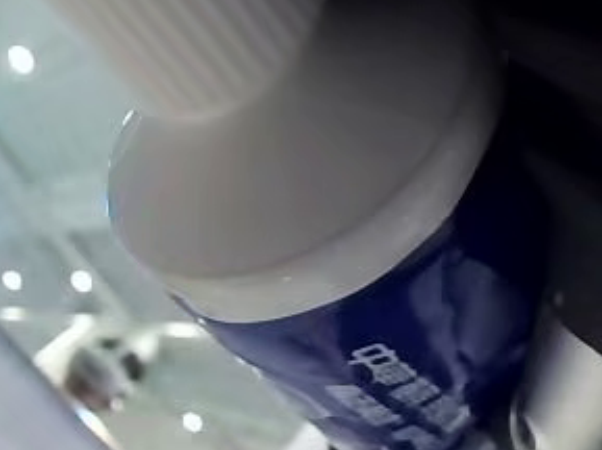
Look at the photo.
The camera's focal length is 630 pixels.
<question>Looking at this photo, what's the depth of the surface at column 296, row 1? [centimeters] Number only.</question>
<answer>6.0</answer>
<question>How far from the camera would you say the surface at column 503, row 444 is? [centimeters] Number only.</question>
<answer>9.4</answer>
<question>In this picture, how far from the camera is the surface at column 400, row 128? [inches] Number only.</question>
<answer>2.3</answer>
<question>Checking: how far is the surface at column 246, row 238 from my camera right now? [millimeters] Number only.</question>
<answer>63</answer>
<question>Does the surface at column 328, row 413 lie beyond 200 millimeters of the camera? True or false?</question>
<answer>False</answer>
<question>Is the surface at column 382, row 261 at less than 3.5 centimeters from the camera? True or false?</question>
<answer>False</answer>
